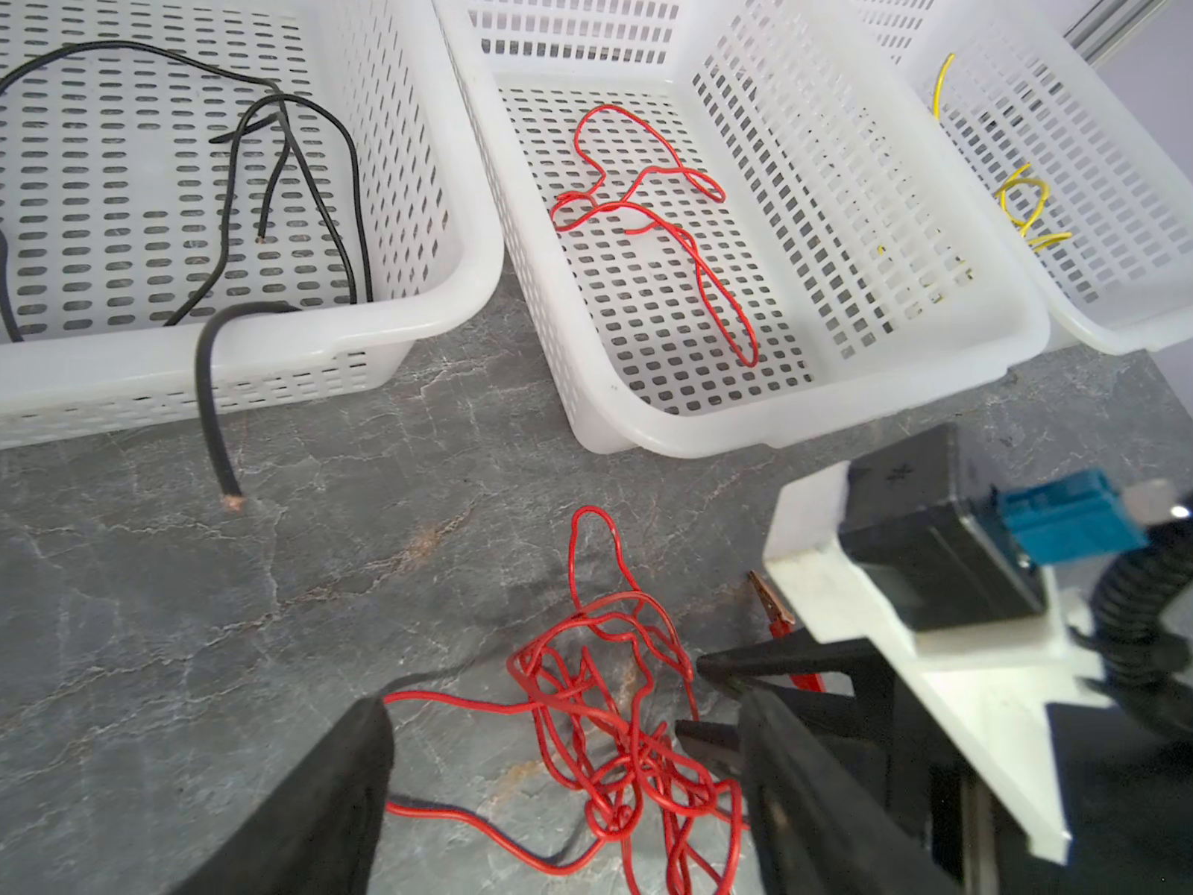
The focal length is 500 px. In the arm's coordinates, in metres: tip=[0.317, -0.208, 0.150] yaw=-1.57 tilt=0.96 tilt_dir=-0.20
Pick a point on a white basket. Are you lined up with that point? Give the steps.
White basket: pixel (101, 165)
Where the gripper would land, going straight down: (460, 720)
Offset right in the image ≈ -0.200 m
Offset up in the image ≈ 0.232 m
Image right, in the arm's axes = (cos(yaw), sin(yaw)) = (cos(-1.57), sin(-1.57)) = (0.001, -1.000)
Image up, in the arm's axes = (-sin(yaw), cos(yaw)) = (1.000, 0.001)
Move = offset right × image right + offset up × image up = -0.200 × (0.001, -1.000) + 0.232 × (1.000, 0.001) = (0.232, 0.200) m
New position = tip + move = (0.317, -0.208) + (0.232, 0.200) = (0.549, -0.008) m
Length of the move = √(0.232² + 0.200²) = 0.306 m
Lined up (within 0.02 m)? 0.306 ≥ 0.02, so no
